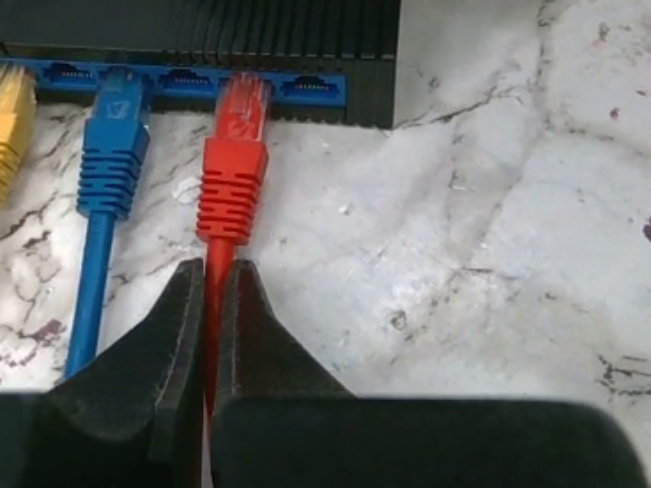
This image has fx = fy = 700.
### Point [390, 103] is how far from point [581, 18]?
A. 0.107 m B. 0.059 m C. 0.343 m D. 0.191 m
B

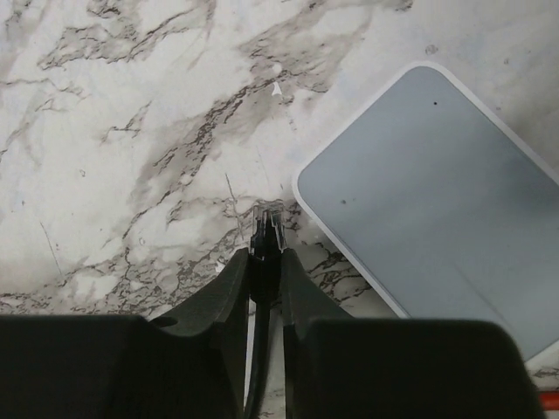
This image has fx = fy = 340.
### Point [173, 66] is how far from point [251, 63]?
A. 0.040 m B. 0.019 m C. 0.009 m
A

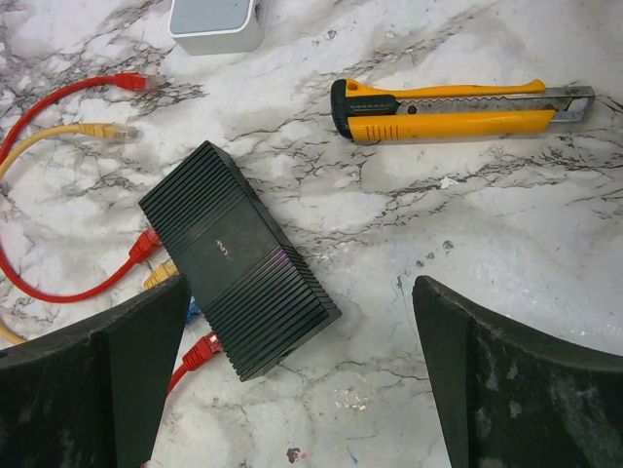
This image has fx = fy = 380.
### Point [224, 127] is how far from point [423, 98]?
A. 0.209 m B. 0.306 m C. 0.142 m D. 0.097 m
C

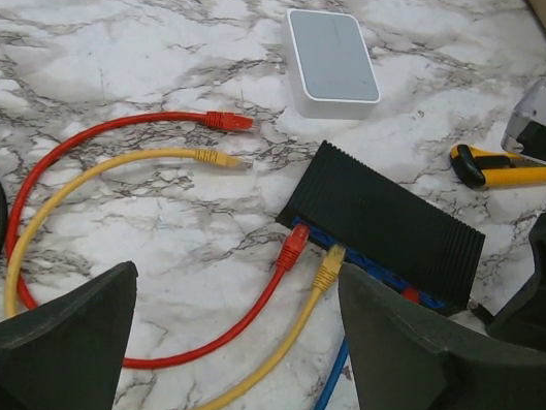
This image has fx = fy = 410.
### Point [286, 20] is how far from point [111, 100]?
A. 0.112 m B. 0.170 m C. 0.391 m D. 0.258 m
B

